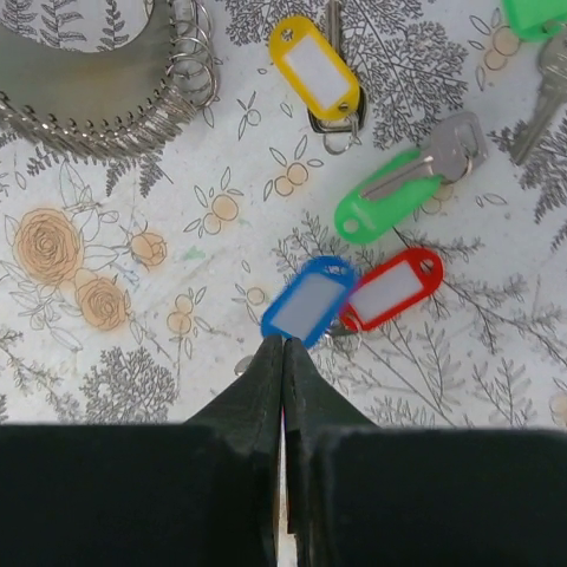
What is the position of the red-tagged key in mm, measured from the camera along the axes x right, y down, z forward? (52, -5, 195)
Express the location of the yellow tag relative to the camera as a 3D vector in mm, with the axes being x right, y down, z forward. (7, -94, 189)
